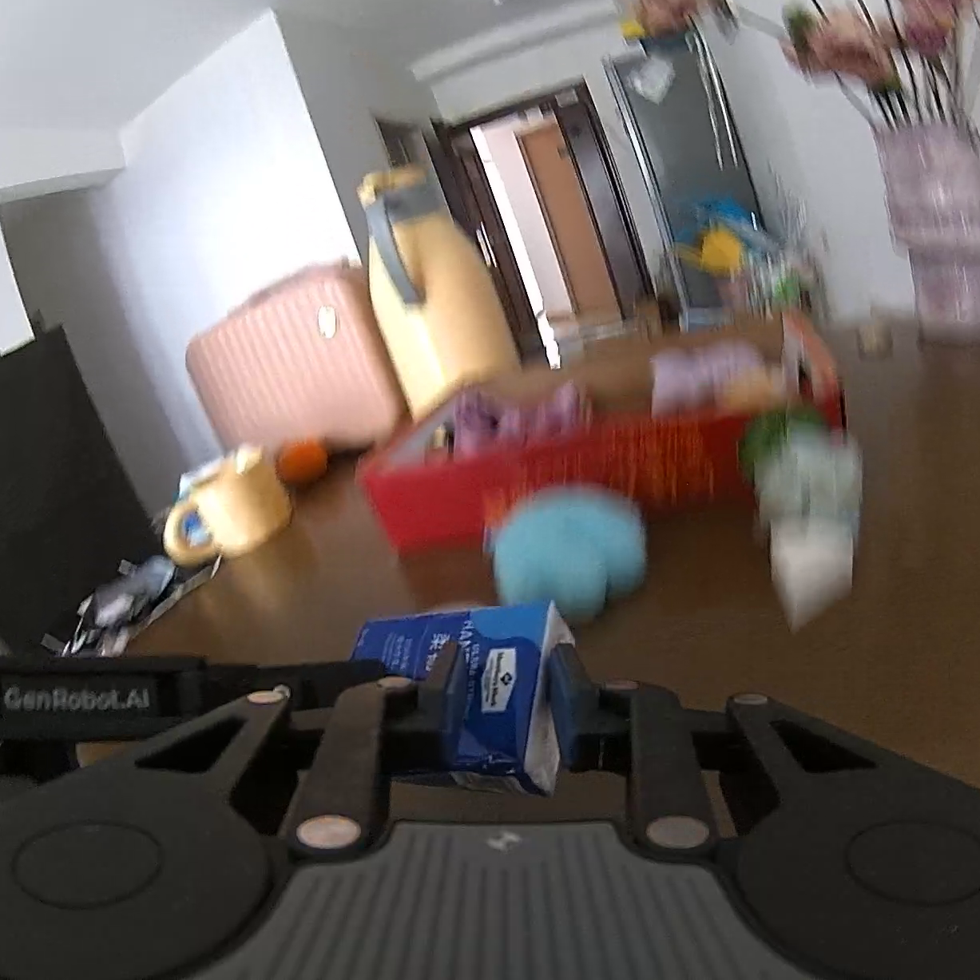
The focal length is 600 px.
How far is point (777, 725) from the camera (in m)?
0.080
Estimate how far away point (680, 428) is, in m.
0.322
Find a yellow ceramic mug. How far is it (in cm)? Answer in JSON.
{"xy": [240, 501], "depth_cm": 55.4}
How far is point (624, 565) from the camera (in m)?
0.300
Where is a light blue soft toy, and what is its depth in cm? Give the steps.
Pixel: (569, 545)
Endpoints: (494, 558), (645, 552)
Size in the image = √((645 − 494)² + (558 − 552)²) = 151 px
Real size ≈ 8.2 cm
Distance = focal length × real size / size in the image = 600 × 8.2 / 151 = 32.6 cm
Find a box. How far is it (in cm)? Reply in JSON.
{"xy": [675, 462], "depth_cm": 33.4}
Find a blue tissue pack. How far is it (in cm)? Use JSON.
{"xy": [506, 751], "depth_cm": 12.0}
